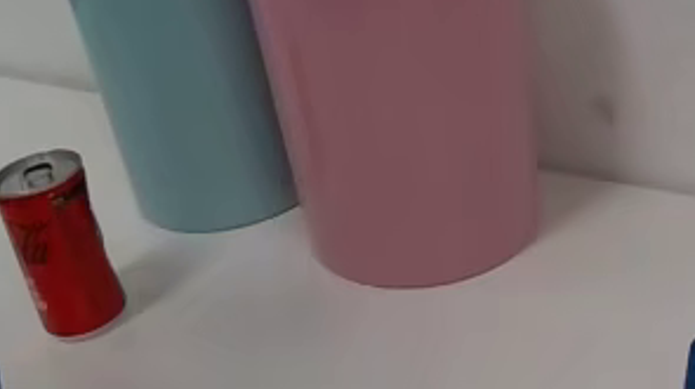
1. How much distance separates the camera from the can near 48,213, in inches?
20.1
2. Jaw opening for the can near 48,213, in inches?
1.8
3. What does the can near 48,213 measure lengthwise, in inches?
4.3
